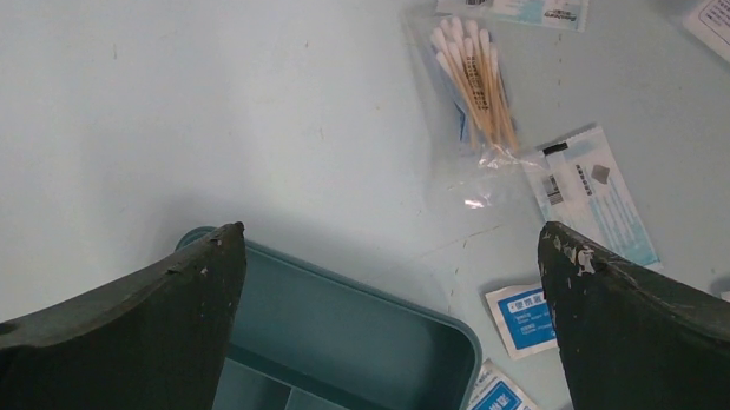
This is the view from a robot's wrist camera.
If the robot picked up the teal divided tray at pixel <352, 370>, would it need to carry it left or right to reach the plastic-wrapped white packet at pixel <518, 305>?
(A) right
(B) left
(A) right
in the picture, is the plastic-wrapped white packet down or up relative to the teal divided tray at pixel <352, 370>?
(A) up
(B) down
(A) up
Moving the gripper 20 centimetres ahead, are its fingertips left short of the plastic-wrapped white packet?
(A) Yes
(B) No
(B) No
